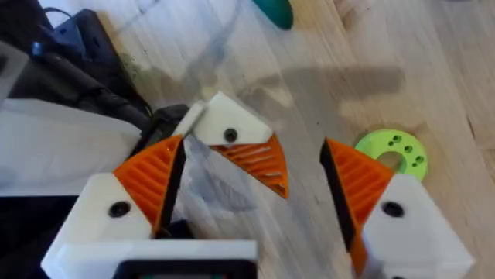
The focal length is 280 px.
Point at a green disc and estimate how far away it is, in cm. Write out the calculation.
Position in the image: (384, 140)
Edge pixels: (369, 133), (427, 166)
Apparent span = √((427 - 369)² + (166 - 133)²) = 67 px
Actual span ≈ 8.0 cm
Distance = focal length · actual span / apparent span = 280 · 8.0 / 67 = 33.4 cm
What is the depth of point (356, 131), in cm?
37.2
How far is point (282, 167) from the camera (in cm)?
22.1
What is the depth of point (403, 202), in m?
0.12
